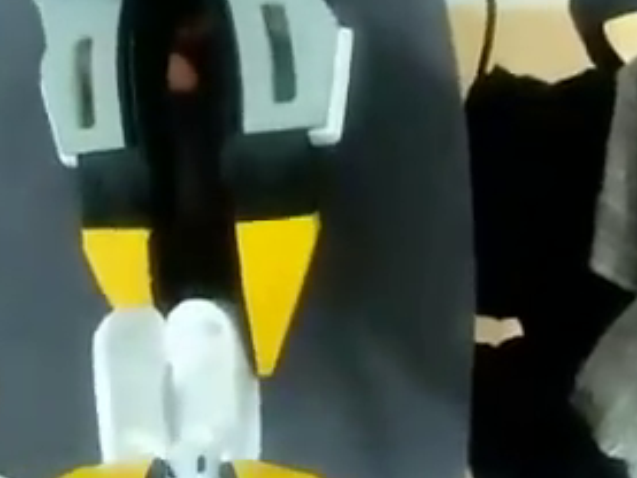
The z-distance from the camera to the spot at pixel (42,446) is 16.2 centimetres.
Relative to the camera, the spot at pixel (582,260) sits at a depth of 31.2 centimetres.
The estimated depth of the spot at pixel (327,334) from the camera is 15.6 centimetres.
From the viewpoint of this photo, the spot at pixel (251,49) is 11.7 centimetres away.
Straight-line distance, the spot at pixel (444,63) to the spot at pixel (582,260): 22.1 centimetres.
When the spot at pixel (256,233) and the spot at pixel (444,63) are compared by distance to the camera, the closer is the spot at pixel (256,233).
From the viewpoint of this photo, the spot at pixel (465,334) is 15.2 centimetres away.
